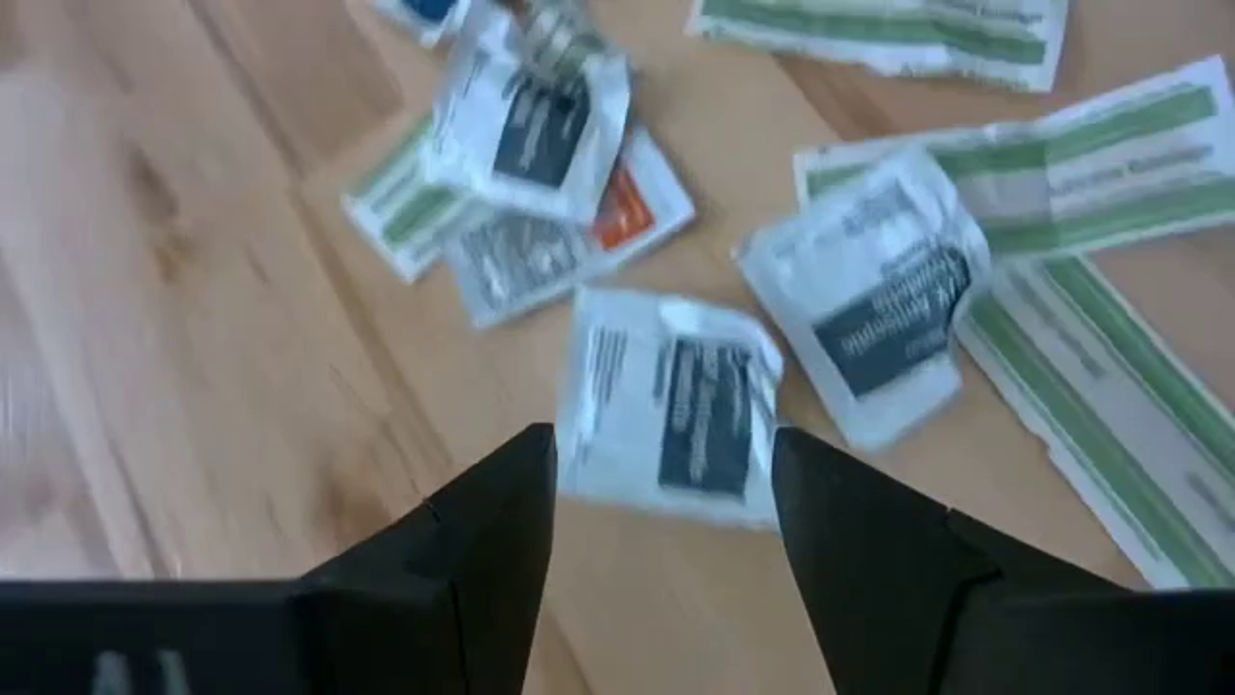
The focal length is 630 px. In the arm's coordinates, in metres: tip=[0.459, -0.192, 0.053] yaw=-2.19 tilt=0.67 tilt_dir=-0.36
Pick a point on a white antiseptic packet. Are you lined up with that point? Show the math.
White antiseptic packet: at (666, 404)
Going straight down, the gripper lands at: (696, 481)
Gap right in the picture ≈ -0.006 m
Gap up in the picture ≈ 0.018 m
Picture right, in the arm's axes = (cos(yaw), sin(yaw)) = (cos(-2.19), sin(-2.19)) = (-0.580, -0.814)
Picture up, in the arm's axes = (-sin(yaw), cos(yaw)) = (0.814, -0.580)
Move = gap right * picture right + gap up * picture up = -0.006 * (-0.580, -0.814) + 0.018 * (0.814, -0.580) = (0.018, -0.006) m
New position = tip + move = (0.459, -0.192) + (0.018, -0.006) = (0.477, -0.198) m
Distance to move = sqrt(0.018^2 + (-0.006)^2) = 0.019 m
Lined up (within 0.02 m)? 0.019 < 0.02, so yes
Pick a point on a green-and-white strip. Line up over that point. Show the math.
Green-and-white strip: at (1100, 389)
Going straight down, the gripper lands at: (696, 481)
Gap right in the picture ≈ 0.086 m
Gap up in the picture ≈ 0.017 m
Picture right, in the arm's axes = (cos(yaw), sin(yaw)) = (cos(-2.19), sin(-2.19)) = (-0.580, -0.814)
Picture up, in the arm's axes = (-sin(yaw), cos(yaw)) = (0.814, -0.580)
Move = gap right * picture right + gap up * picture up = 0.086 * (-0.580, -0.814) + 0.017 * (0.814, -0.580) = (-0.036, -0.080) m
New position = tip + move = (0.459, -0.192) + (-0.036, -0.080) = (0.423, -0.272) m
Distance to move = sqrt((-0.036)^2 + (-0.080)^2) = 0.088 m
Already lined up (within 0.02 m)? 0.088 >= 0.02, so no
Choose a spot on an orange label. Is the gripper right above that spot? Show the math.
Orange label: at (624, 222)
Going straight down, the gripper lands at: (696, 481)
Gap right in the picture ≈ -0.016 m
Gap up in the picture ≈ 0.064 m
Picture right, in the arm's axes = (cos(yaw), sin(yaw)) = (cos(-2.19), sin(-2.19)) = (-0.580, -0.814)
Picture up, in the arm's axes = (-sin(yaw), cos(yaw)) = (0.814, -0.580)
Move = gap right * picture right + gap up * picture up = -0.016 * (-0.580, -0.814) + 0.064 * (0.814, -0.580) = (0.061, -0.024) m
New position = tip + move = (0.459, -0.192) + (0.061, -0.024) = (0.520, -0.216) m
Distance to move = sqrt(0.061^2 + (-0.024)^2) = 0.066 m
Lined up (within 0.02 m)? 0.066 >= 0.02, so no
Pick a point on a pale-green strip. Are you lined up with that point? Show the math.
Pale-green strip: at (1151, 504)
Going straight down, the gripper lands at: (696, 481)
Gap right in the picture ≈ 0.092 m
Gap up in the picture ≈ -0.007 m
Picture right, in the arm's axes = (cos(yaw), sin(yaw)) = (cos(-2.19), sin(-2.19)) = (-0.580, -0.814)
Picture up, in the arm's axes = (-sin(yaw), cos(yaw)) = (0.814, -0.580)
Move = gap right * picture right + gap up * picture up = 0.092 * (-0.580, -0.814) + (-0.007) * (0.814, -0.580) = (-0.059, -0.071) m
New position = tip + move = (0.459, -0.192) + (-0.059, -0.071) = (0.400, -0.263) m
Distance to move = sqrt((-0.059)^2 + (-0.071)^2) = 0.092 m
Lined up (within 0.02 m)? 0.092 >= 0.02, so no
